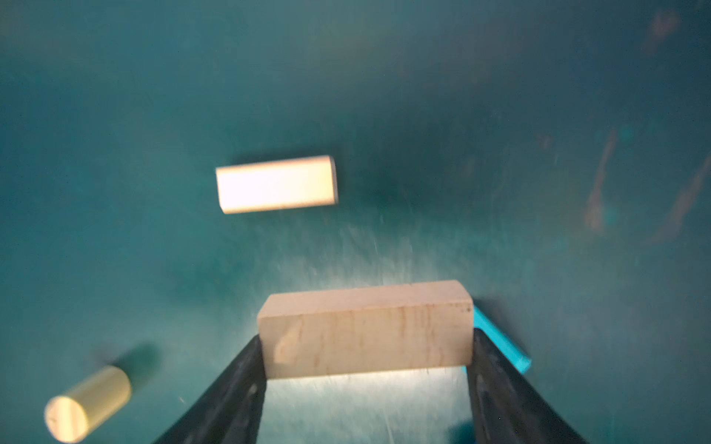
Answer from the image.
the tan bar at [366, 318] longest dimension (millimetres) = 69
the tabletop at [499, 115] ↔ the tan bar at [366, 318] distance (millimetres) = 142
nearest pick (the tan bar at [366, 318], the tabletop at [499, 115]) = tan bar
